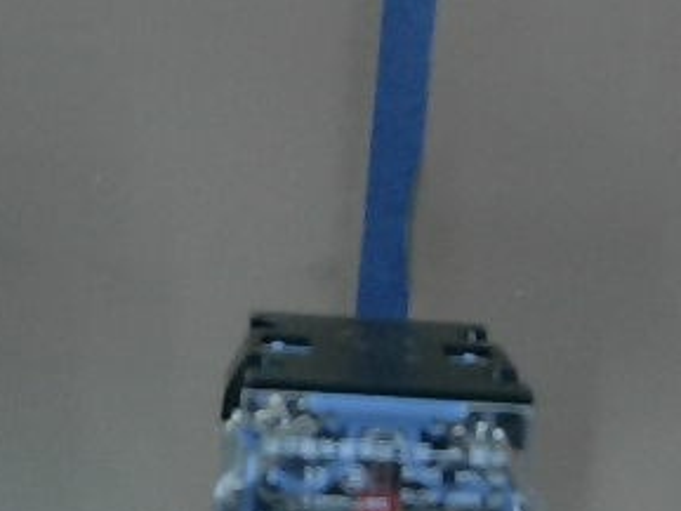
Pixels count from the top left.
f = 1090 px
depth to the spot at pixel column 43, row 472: 8in.
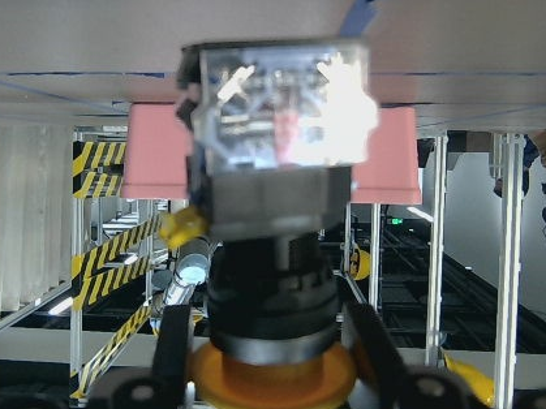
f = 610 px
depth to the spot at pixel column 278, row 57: 4in.
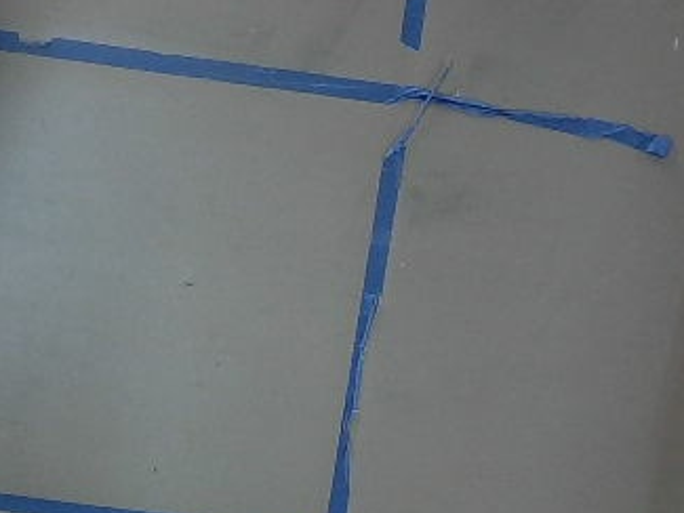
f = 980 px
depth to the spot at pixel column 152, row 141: 19in.
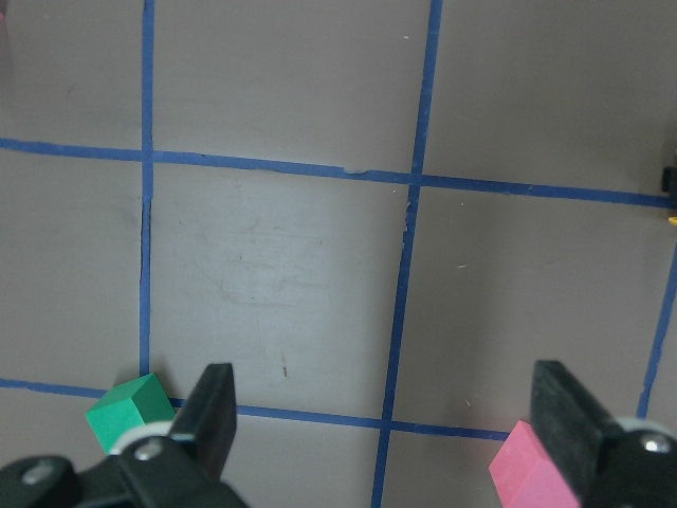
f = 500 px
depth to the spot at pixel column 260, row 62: 16in.
